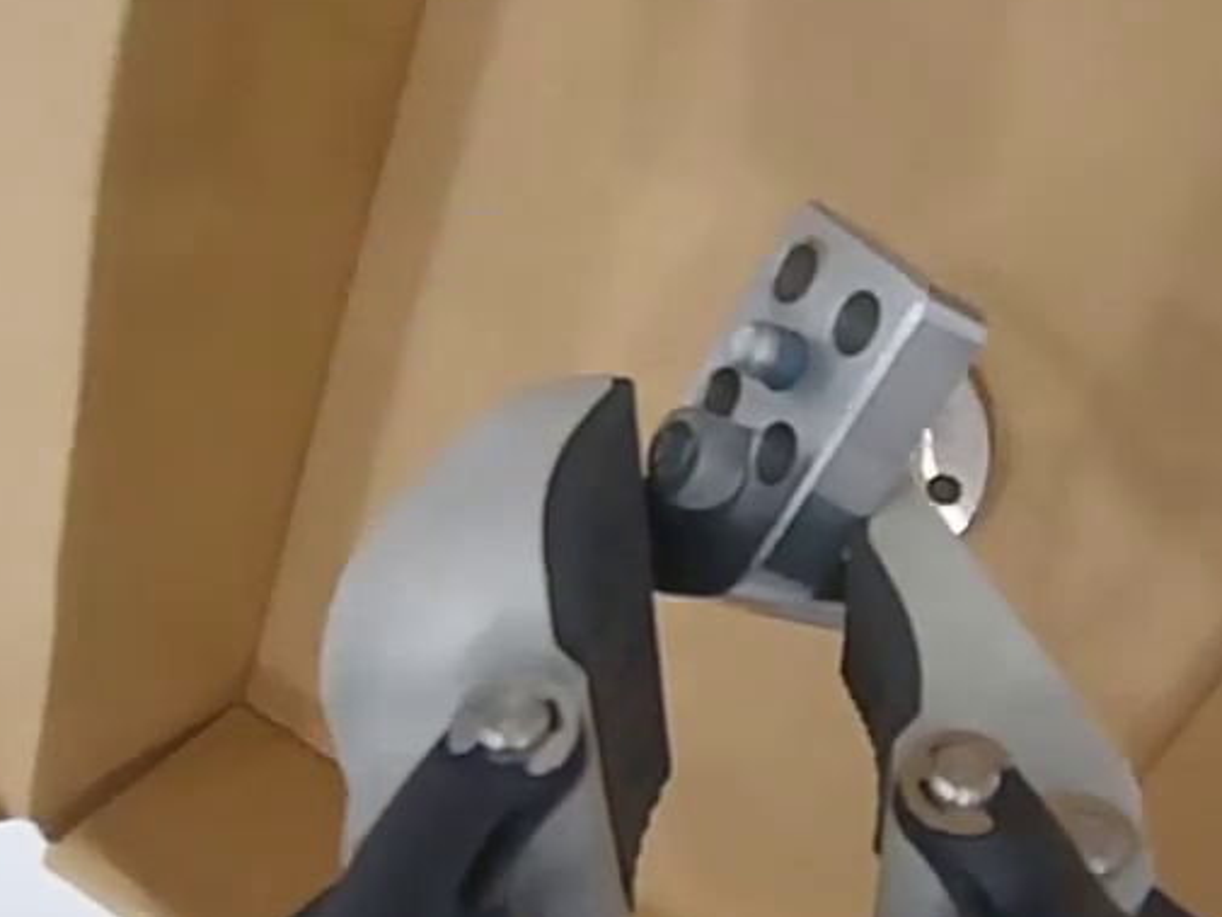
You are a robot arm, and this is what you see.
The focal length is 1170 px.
### What is the longest measurement of the metal block?
A. 41 millimetres
B. 80 millimetres
A

